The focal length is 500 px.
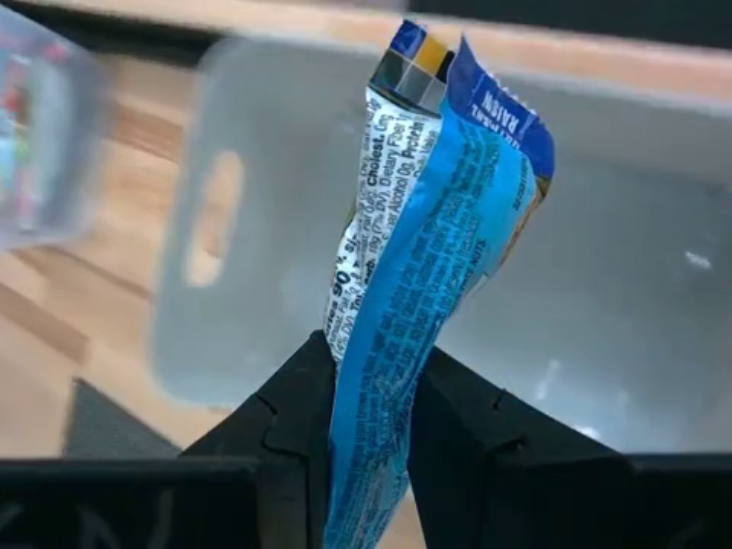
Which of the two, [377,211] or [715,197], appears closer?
[377,211]

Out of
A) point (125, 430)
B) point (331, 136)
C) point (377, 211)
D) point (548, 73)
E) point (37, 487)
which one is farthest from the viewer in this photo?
point (125, 430)

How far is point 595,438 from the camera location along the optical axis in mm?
198

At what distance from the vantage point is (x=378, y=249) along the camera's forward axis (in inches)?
3.09

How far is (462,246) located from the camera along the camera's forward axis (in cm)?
8.1

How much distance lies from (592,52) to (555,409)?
13.8 centimetres

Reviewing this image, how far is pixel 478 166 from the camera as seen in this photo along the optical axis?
0.264 feet

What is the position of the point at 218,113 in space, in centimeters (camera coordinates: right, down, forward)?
(-5.4, -5.9, 17.7)

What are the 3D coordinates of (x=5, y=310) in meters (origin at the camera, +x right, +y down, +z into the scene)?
(-0.281, 0.028, 0.363)

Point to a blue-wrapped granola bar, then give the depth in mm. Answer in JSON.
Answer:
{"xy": [429, 260], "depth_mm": 80}

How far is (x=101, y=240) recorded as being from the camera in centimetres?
31.2

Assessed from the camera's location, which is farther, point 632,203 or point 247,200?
point 247,200

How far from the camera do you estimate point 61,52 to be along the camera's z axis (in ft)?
0.909

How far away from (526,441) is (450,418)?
0.042 ft

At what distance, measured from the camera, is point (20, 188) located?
298mm

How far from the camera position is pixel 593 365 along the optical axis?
0.197 meters

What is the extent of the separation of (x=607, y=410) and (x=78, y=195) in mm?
321

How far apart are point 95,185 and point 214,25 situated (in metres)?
0.135
